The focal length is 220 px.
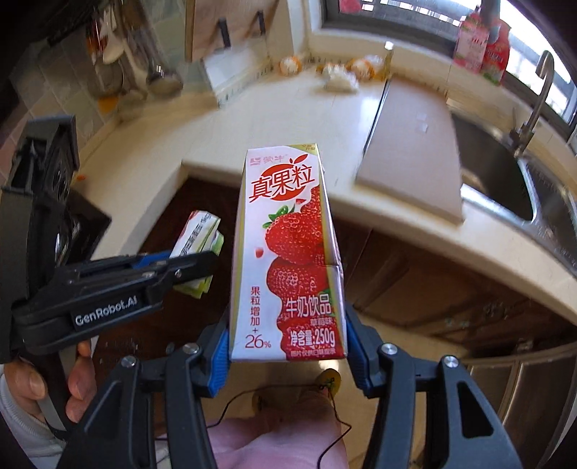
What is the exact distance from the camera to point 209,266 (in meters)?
0.138

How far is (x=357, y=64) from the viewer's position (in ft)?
1.285

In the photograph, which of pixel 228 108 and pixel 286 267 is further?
pixel 228 108

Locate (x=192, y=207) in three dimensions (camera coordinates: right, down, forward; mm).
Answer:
(-202, -83, 427)

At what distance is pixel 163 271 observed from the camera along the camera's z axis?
4.19 inches

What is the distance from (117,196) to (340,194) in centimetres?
42.1

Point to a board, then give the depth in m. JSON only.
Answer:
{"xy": [408, 144], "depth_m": 0.294}

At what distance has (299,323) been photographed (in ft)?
0.283

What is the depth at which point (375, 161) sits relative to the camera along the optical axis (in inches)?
11.01

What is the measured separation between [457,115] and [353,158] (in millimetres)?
446

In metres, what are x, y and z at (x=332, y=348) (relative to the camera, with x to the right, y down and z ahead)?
(0.017, 0.040, 0.080)

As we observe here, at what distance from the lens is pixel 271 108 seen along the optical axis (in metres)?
0.387

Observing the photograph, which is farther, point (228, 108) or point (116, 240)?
point (228, 108)

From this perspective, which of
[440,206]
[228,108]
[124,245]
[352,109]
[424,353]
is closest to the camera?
[440,206]

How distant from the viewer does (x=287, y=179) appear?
12.2 centimetres

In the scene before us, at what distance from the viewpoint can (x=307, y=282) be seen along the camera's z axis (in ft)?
0.311

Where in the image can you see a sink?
(505, 173)

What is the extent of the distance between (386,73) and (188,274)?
661 mm

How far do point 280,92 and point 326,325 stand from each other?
0.521m

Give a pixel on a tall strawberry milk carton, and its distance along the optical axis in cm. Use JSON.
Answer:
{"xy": [289, 253], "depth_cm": 10.2}
